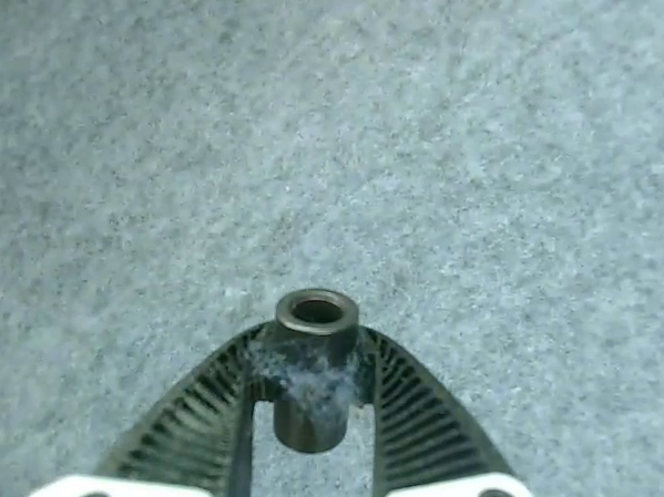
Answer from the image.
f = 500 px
dist the spot at (478, 455) to the black sleeve at (312, 390)	3.7 centimetres
depth to the black sleeve at (312, 390)	10.6 centimetres
far object the spot at (142, 217) vs the spot at (478, 455)	The spot at (142, 217)
distance the spot at (164, 262) to the spot at (8, 359)	8.3 centimetres
lens-to-spot at (164, 262) distance	21.0 centimetres
estimated depth of the spot at (203, 433)	8.8 centimetres
the spot at (343, 263) z distance from camera	18.9 centimetres
